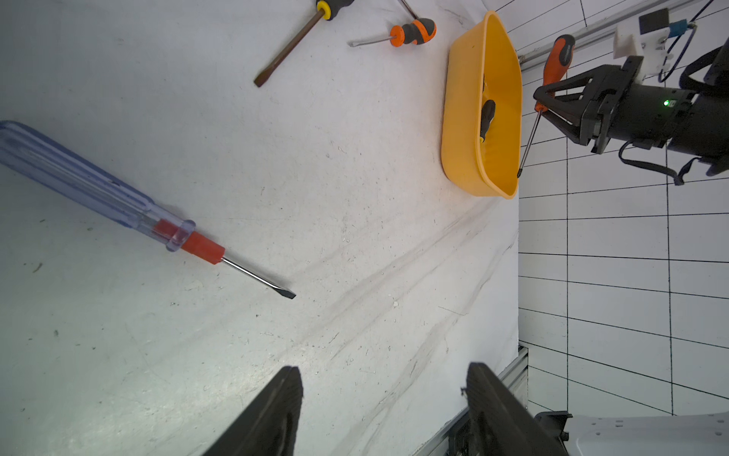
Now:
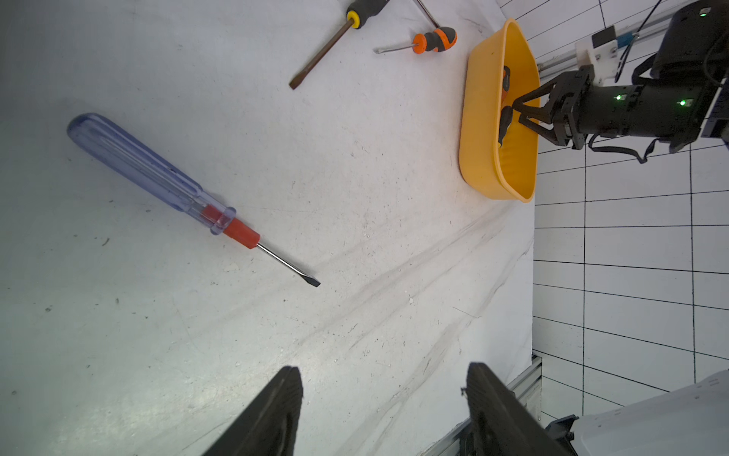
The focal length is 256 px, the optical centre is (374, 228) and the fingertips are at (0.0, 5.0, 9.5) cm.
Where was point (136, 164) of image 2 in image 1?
[68, 178]
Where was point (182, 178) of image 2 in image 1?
[127, 191]
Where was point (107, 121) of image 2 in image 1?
[29, 130]
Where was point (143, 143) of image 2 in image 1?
[77, 154]
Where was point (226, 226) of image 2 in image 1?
[183, 242]
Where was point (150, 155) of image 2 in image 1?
[86, 167]
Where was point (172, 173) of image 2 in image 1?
[115, 186]
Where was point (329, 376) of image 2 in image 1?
[310, 389]
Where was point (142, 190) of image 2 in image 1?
[81, 206]
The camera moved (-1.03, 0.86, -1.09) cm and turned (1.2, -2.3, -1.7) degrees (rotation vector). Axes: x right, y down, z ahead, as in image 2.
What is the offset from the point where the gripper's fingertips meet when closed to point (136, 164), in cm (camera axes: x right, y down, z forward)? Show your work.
Match in image 1: (68, 178)
Lens distortion: small
Corrected for the turn = (68, 178) rotated by (-1.2, 2.3, 1.7) degrees = (94, 177)
Shift in x = 94 - 136 = -42 px
Pixels from centre = 94 - 374 = -280 px
Depth = (focal length × move right - pixels from centre × move ahead) / shift = (256 × (-1.03) - (-280) × (-1.09)) / (-42) = (-263.68 - 305.2) / (-42) = -568.88 / (-42) = 13.5 cm
Right of the camera ≈ -12.6 cm
Down from the camera ≈ -3.1 cm
From the fingertips = (right, down, depth) - fingertips = (-12.6, -3.1, 13.5) - (0.0, 5.0, 9.5) = (-12.6, -8.1, 4.0) cm
Between the fingers? no
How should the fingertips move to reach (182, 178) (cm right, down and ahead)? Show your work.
Match in image 1: (127, 191)
Lens distortion: small
Corrected for the turn = (127, 191) rotated by (-1.2, 2.3, 1.7) degrees = (148, 191)
Shift in x = 148 - 182 = -34 px
Pixels from centre = 148 - 374 = -226 px
Depth = (focal length × move right - pixels from centre × move ahead) / shift = (256 × (-1.03) - (-226) × (-1.09)) / (-34) = (-263.68 - 246.34) / (-34) = -510.02 / (-34) = 15.0 cm
Right of the camera = (x - centre x) × depth / focal length = (182 - 374) × 15.0 / 256 = -11.2 cm
Down from the camera = (y - centre y) × depth / focal length = (178 - 228) × 15.0 / 256 = -2.9 cm
From the fingertips = (right, down, depth) - fingertips = (-11.2, -2.9, 15.0) - (0.0, 5.0, 9.5) = (-11.2, -7.9, 5.5) cm
Between the fingers? no
